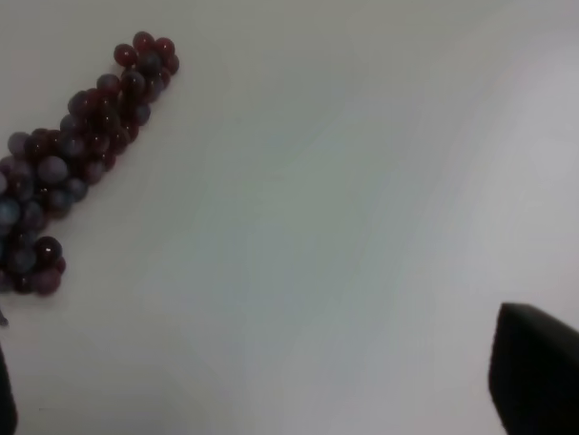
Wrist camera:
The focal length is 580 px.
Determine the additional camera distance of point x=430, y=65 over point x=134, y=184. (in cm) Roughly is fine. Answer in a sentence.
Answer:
My estimate is 7 cm.
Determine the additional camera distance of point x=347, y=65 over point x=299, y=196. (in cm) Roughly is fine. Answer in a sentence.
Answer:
My estimate is 8 cm.
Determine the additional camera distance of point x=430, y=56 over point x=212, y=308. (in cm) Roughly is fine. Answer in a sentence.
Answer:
My estimate is 13 cm.
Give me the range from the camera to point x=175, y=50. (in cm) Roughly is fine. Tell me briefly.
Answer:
Estimated at 52 cm.
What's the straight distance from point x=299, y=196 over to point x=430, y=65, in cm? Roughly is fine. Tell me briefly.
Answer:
approx 18 cm
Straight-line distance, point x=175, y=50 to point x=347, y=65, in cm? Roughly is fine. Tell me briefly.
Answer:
roughly 15 cm
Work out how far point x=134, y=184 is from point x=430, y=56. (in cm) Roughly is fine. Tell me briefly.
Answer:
Best guess: 28 cm.
